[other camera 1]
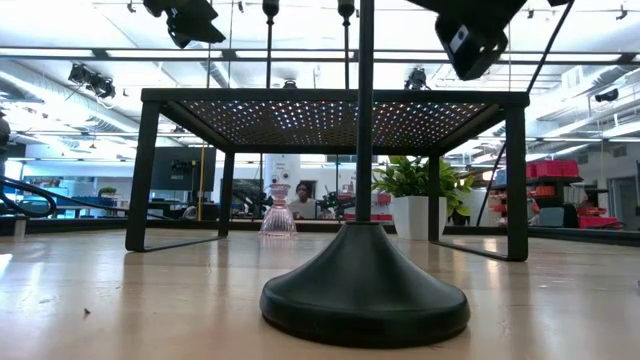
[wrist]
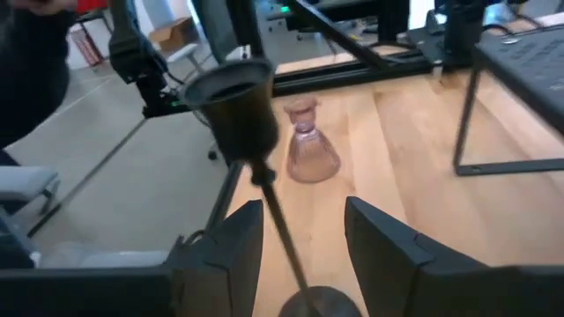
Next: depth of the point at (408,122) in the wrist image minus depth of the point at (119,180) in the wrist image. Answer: -156.8 cm
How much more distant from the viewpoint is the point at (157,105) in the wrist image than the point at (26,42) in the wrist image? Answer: 19.4 cm
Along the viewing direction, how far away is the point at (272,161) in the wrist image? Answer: 40.0 cm
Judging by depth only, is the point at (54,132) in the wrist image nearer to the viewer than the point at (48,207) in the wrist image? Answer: no
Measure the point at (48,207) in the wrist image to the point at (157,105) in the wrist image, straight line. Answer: 184.1 cm
